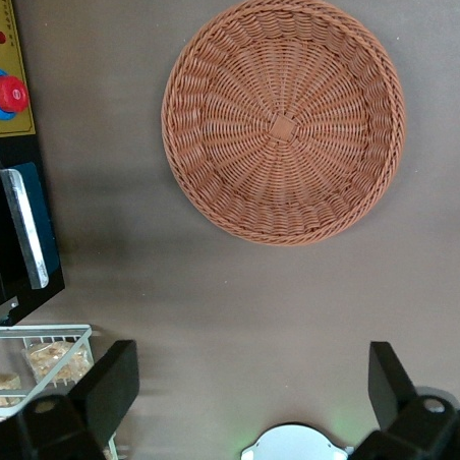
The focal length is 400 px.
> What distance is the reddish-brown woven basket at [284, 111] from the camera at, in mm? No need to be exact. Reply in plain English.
The picture puts the reddish-brown woven basket at [284, 111] at a depth of 503 mm.
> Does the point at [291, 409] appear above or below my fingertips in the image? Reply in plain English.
In the image, the point at [291, 409] is below the fingertips.
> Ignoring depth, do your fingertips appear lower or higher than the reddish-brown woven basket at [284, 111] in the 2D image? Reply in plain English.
In the 2D image, the fingertips appear lower than the reddish-brown woven basket at [284, 111].
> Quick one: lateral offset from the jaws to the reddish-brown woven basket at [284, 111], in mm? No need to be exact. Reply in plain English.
The left/right displacement of the reddish-brown woven basket at [284, 111] relative to the tool tip is 13 mm to the right.
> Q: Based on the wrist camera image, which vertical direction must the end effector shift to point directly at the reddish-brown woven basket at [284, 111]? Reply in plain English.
Judging by the wrist camera, the tool tip reaches alignment with the reddish-brown woven basket at [284, 111] by moving up.
